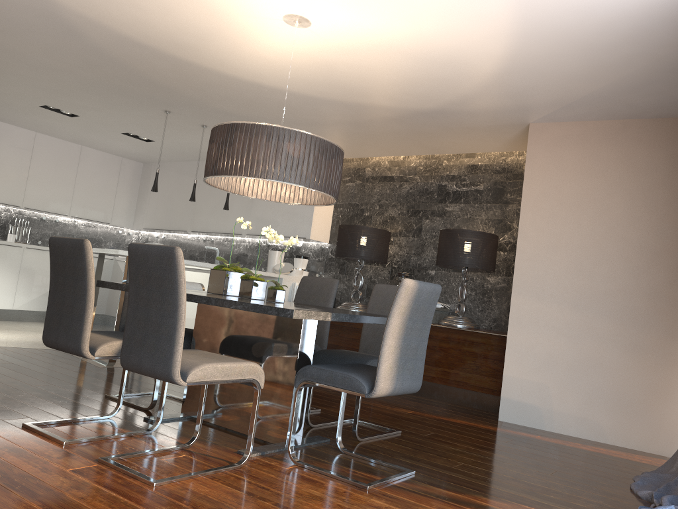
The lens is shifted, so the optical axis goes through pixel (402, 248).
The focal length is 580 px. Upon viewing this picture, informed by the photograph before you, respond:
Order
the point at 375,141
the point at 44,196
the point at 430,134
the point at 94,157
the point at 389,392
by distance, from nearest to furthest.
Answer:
the point at 389,392, the point at 430,134, the point at 375,141, the point at 44,196, the point at 94,157

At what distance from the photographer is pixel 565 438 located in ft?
14.3

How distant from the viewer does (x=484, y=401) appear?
5.16m

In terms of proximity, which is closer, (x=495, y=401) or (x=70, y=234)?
(x=495, y=401)

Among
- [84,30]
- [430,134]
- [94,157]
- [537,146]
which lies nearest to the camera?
[84,30]

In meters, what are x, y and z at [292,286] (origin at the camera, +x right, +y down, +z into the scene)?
(-1.28, 0.44, 6.76)

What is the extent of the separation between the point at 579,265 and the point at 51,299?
360cm

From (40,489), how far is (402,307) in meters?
1.58

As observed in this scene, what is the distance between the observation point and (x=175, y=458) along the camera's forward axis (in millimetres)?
2723

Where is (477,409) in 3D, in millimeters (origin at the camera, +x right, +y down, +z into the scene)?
(655, 1423, 5166)

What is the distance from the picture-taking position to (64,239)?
288 centimetres

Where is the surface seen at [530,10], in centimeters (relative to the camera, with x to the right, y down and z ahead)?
(69, -129, 316)

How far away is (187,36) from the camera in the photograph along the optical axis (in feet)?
13.4

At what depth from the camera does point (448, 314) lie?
6223mm

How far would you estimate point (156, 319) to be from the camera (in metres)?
2.46

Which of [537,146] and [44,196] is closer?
[537,146]

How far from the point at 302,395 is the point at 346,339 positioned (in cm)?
286

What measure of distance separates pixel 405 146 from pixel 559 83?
2.40 m

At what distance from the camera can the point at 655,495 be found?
2926mm

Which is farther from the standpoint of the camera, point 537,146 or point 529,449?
point 537,146

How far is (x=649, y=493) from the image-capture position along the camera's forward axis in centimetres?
298

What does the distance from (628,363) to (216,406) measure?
9.60 feet

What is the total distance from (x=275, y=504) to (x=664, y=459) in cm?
293
